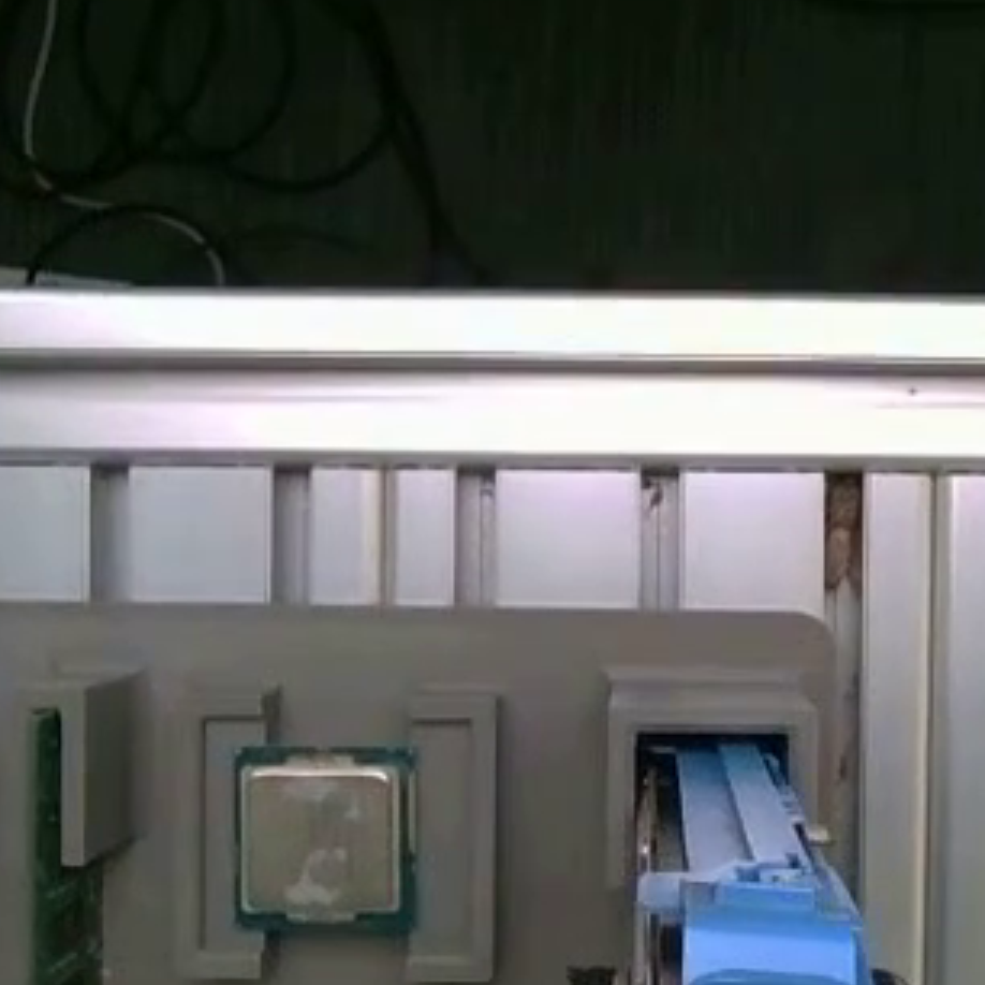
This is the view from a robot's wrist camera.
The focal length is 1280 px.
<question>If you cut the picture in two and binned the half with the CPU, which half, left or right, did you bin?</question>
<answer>left</answer>
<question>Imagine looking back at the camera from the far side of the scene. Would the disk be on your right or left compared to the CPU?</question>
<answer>left</answer>
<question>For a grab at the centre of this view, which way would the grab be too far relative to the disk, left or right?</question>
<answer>left</answer>
